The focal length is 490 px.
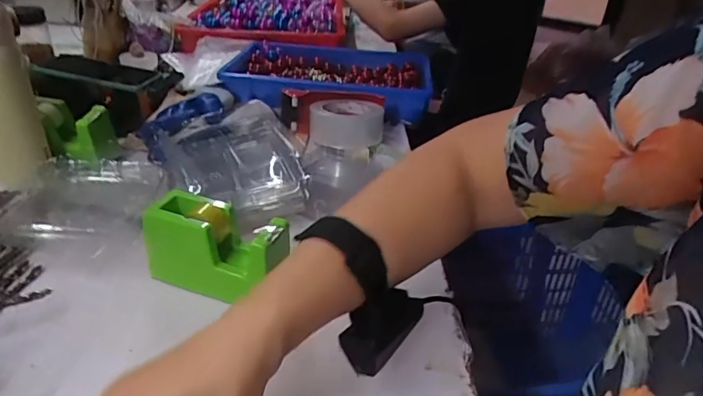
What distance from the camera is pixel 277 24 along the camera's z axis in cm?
100.9

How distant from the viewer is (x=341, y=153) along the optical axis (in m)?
0.695

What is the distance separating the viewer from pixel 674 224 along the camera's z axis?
0.303 meters

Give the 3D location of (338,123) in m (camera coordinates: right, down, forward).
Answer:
(-0.019, -0.106, 0.689)

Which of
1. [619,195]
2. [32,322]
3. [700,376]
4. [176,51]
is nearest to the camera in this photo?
[700,376]

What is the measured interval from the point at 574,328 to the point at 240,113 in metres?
1.165

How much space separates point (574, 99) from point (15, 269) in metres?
0.505

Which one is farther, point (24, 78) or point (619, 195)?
point (24, 78)

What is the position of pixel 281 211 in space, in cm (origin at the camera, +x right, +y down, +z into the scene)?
(-8.1, 1.5, 55.6)

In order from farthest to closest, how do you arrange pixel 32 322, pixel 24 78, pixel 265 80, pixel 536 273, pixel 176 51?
pixel 536 273 → pixel 176 51 → pixel 265 80 → pixel 24 78 → pixel 32 322

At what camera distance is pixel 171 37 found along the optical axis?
96.2cm

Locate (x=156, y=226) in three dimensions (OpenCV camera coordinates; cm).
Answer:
(-17.6, 2.6, 43.7)

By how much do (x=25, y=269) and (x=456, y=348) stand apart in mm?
410

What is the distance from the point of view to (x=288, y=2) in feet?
3.805

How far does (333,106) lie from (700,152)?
0.549m

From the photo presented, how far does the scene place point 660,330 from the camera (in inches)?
9.58

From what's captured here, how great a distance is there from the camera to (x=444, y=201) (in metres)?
0.375

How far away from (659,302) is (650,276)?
0.014m

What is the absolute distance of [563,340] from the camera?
1414 millimetres

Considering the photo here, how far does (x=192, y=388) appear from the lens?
0.815 ft

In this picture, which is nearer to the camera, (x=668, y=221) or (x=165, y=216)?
(x=668, y=221)

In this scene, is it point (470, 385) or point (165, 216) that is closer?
point (470, 385)

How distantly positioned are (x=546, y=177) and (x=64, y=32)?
1050mm
